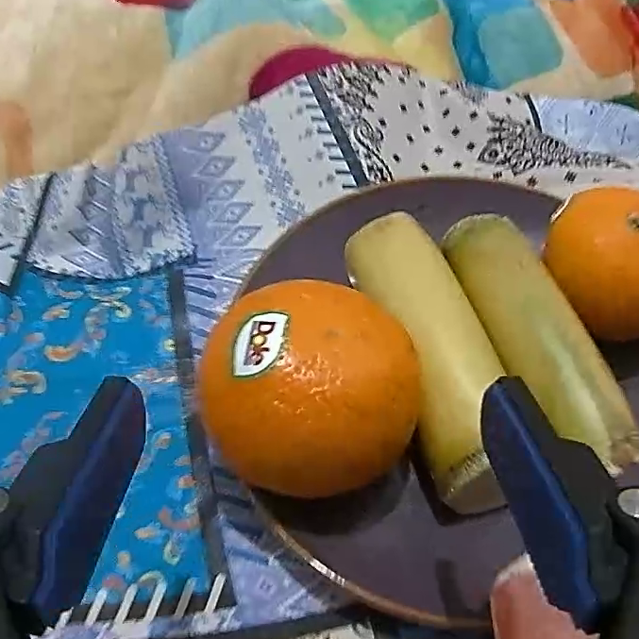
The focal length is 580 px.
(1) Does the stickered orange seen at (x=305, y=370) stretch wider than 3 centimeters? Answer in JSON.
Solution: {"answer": true}
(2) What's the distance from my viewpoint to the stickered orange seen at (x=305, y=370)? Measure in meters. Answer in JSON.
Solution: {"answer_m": 0.147}
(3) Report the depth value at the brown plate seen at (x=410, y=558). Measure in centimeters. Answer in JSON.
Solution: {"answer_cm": 15.9}
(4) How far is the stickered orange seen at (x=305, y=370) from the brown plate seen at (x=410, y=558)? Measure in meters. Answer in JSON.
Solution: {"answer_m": 0.074}
